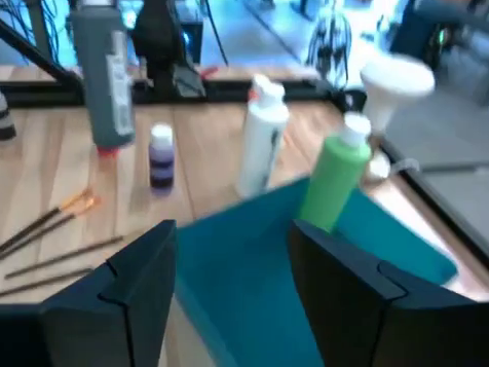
Suppose a hand passes sideways just in front of the lens, blocking the green bottle located at <345, 154> later than the dark grey-green bottle located at <99, 27>. From which side, left or right, did it enter?
Left
Reading the scene right to left like a line of text, which comes first, the dark grey-green bottle located at <99, 27> or the green bottle located at <345, 154>?
The green bottle
